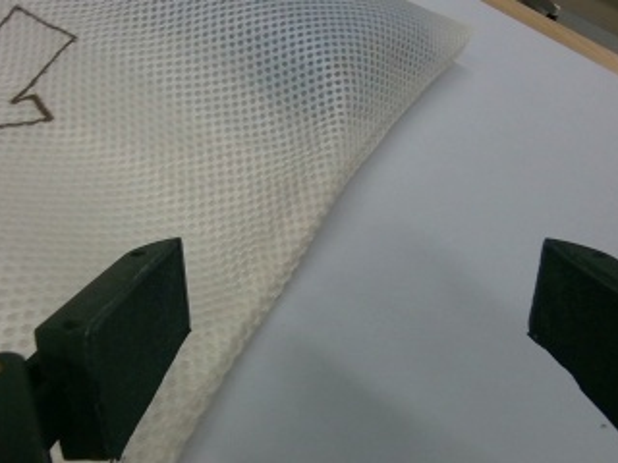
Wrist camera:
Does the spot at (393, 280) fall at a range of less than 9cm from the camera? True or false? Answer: false
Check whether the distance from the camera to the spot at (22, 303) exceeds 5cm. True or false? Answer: true
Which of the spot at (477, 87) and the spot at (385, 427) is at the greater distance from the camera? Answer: spot at (477, 87)
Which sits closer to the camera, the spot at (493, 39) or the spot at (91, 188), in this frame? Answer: spot at (91, 188)
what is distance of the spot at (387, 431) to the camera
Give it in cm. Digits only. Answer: 13.3
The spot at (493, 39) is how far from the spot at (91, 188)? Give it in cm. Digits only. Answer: 28.0
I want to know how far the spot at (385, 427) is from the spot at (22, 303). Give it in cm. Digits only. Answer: 11.2
